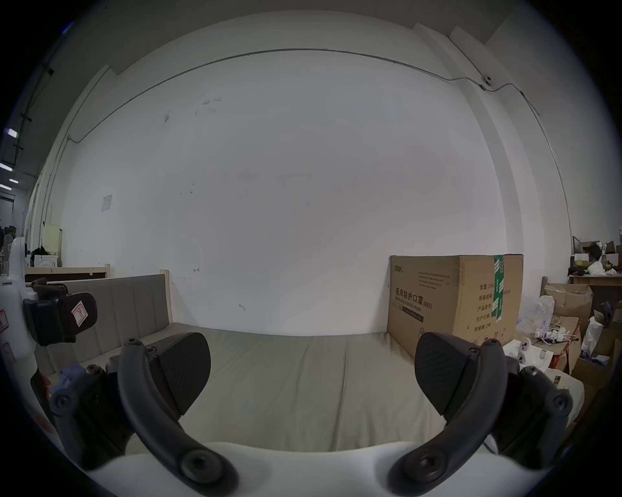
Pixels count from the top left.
How far from the spot at pixel <360, 318> is the spot at pixel <413, 315>?
Options: 1156 millimeters | 368 millimeters | 652 millimeters | 208 millimeters
368 millimeters
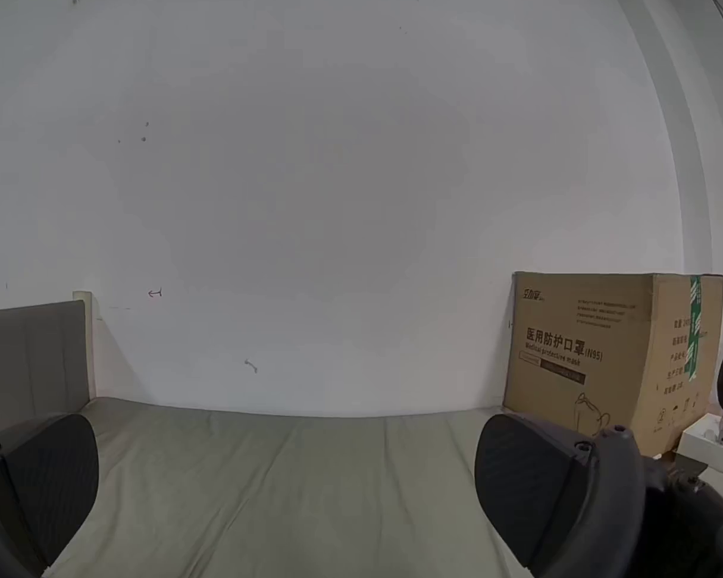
How far from the spot at pixel <488, 165> is the spot at pixel <362, 316>?
Options: 377 millimeters | 1357 millimeters | 2574 millimeters | 716 millimeters
716 millimeters
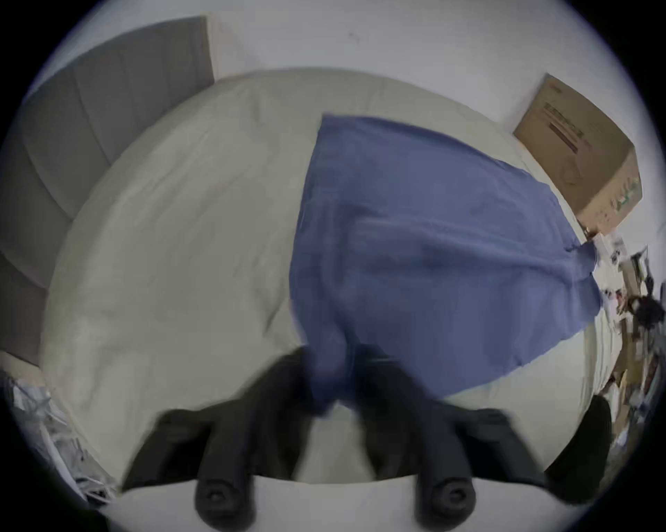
How far from the spot at pixel <261, 253> is the spot at pixel <167, 271>?
Options: 82 millimeters | 163 millimeters
82 millimeters
